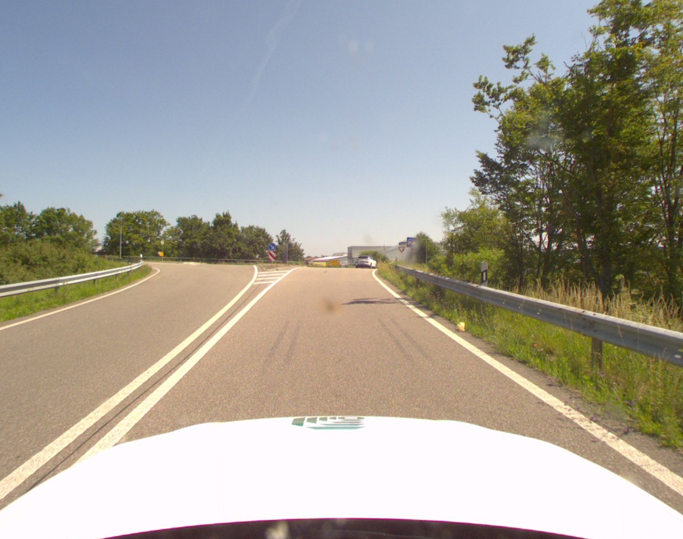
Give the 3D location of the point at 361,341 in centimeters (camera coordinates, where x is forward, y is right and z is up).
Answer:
(739, 31, -115)

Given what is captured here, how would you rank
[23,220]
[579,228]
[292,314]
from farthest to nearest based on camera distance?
[23,220] > [579,228] > [292,314]

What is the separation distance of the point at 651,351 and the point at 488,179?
15440 mm

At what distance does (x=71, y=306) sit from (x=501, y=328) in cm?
1148

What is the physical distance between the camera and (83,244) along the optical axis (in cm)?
7081

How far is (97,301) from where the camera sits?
13.7 metres

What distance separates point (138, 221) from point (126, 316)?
70624mm

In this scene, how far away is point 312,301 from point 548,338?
7372mm

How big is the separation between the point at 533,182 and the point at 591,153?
9.37 meters

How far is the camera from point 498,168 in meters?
18.4

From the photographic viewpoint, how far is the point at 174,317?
1034 centimetres

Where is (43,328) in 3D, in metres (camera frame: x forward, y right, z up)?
(8.97, -6.13, -1.19)

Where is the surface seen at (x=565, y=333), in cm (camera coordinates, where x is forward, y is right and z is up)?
(631, 304, -86)

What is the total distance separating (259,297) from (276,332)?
5.91 m

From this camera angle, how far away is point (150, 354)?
6529 millimetres

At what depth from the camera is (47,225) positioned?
2716 inches

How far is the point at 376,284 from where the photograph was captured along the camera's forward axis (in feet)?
61.9

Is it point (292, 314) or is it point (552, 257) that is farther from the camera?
point (552, 257)

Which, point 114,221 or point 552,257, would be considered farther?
point 114,221

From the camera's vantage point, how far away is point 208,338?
7.71 meters

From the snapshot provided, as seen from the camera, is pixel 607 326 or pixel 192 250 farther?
pixel 192 250

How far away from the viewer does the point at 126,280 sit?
2098cm

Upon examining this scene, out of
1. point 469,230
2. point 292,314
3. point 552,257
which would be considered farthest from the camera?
point 469,230
